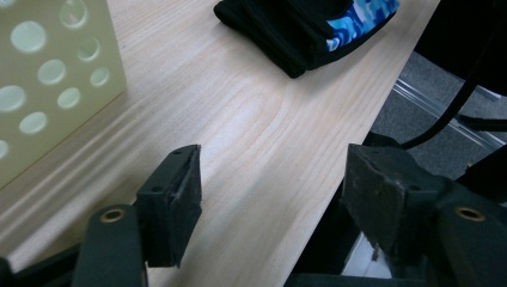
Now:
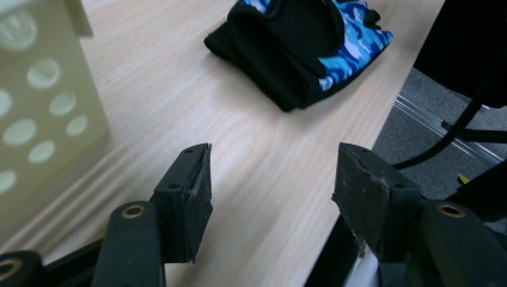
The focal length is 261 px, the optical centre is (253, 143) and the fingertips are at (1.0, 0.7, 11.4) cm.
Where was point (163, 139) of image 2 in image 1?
[177, 98]
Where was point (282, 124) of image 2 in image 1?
[291, 87]
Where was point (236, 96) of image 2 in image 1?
[245, 62]
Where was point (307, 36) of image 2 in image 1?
[314, 2]
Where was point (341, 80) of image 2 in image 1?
[347, 42]
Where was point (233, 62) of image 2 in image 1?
[242, 31]
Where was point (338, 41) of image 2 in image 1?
[347, 1]
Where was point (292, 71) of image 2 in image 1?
[300, 35]
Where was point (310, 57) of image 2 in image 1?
[317, 18]
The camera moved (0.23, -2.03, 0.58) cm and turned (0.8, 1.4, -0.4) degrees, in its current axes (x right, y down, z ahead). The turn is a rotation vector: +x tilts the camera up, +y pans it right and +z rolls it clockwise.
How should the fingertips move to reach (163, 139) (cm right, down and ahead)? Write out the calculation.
In image 1: (177, 98)
Lens distortion: small
With the camera's turn undone = (177, 98) rotated by (-0.8, -1.4, 0.4) degrees = (171, 101)
Disparity in y = 101 − 139 = -38 px
Pixels from centre = 101 − 143 = -42 px
Depth = (focal length × move down − pixels from centre × move ahead) / disparity = (261 × (-2.03) − (-42) × 0.58) / (-38) = (-529.83 − (-24.36)) / (-38) = -505.47 / (-38) = 13.3 cm
Right of the camera = (x − centre x) × depth / focal length = (163 − 253) × 13.3 / 261 = -4.6 cm
Down from the camera = (y − centre y) × depth / focal length = (139 − 143) × 13.3 / 261 = -0.2 cm
From the fingertips = (right, down, depth) − fingertips = (-4.6, -0.2, 13.3) − (1.0, 0.7, 11.4) = (-5.6, -0.9, 1.9) cm
Between the fingers? no
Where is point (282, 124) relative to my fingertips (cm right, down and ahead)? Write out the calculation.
In image 1: (291, 87)
Lens distortion: small
With the camera's turn undone = (291, 87) rotated by (-0.8, -1.4, 0.4) degrees = (285, 91)
Disparity in y = 91 − 124 = -33 px
Pixels from centre = 91 − 143 = -52 px
Depth = (focal length × move down − pixels from centre × move ahead) / disparity = (261 × (-2.03) − (-52) × 0.58) / (-33) = (-529.83 − (-30.16)) / (-33) = -499.67 / (-33) = 15.1 cm
Right of the camera = (x − centre x) × depth / focal length = (282 − 253) × 15.1 / 261 = 1.7 cm
Down from the camera = (y − centre y) × depth / focal length = (124 − 143) × 15.1 / 261 = -1.1 cm
From the fingertips = (right, down, depth) − fingertips = (1.7, -1.1, 15.1) − (1.0, 0.7, 11.4) = (0.7, -1.8, 3.7) cm
Between the fingers? no
